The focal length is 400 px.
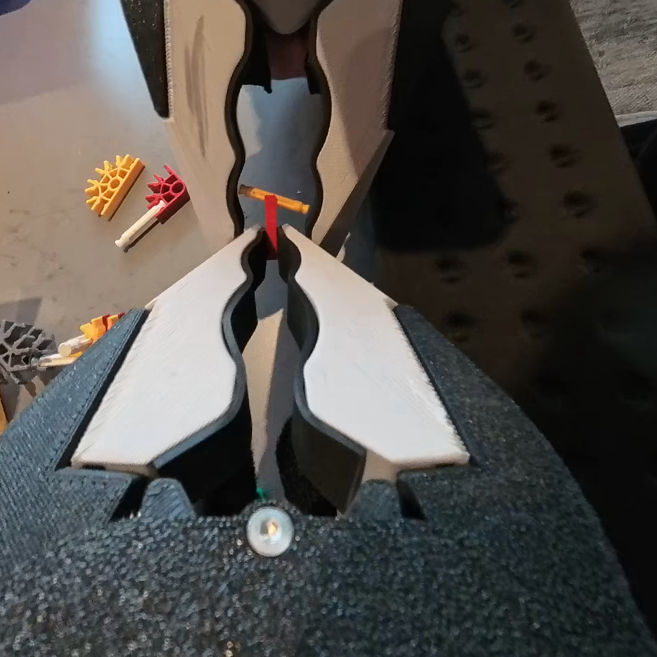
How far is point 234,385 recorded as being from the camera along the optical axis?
0.250 ft

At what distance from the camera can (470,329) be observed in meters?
0.147

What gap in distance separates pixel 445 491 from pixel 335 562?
0.021 metres

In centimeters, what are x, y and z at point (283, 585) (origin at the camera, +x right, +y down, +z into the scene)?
(-0.6, 2.9, 5.1)

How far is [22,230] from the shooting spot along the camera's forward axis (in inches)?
8.26

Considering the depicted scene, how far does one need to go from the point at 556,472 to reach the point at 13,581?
0.076 m

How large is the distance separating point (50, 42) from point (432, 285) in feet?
1.039

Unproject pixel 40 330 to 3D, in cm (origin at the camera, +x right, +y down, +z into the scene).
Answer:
(-14.2, 0.1, 18.5)

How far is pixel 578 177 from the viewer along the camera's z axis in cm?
15.5

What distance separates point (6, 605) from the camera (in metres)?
0.046

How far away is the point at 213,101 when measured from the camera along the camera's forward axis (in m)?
0.114

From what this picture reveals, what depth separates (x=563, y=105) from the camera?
163 millimetres

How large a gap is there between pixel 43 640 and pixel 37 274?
0.698 ft

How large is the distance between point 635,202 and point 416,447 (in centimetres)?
13.9

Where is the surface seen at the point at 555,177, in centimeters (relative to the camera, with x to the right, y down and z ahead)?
(8.4, -5.8, 15.6)

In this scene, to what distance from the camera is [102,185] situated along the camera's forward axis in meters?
0.202

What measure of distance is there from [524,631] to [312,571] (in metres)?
0.023

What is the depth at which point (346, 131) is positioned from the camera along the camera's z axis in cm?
12.2
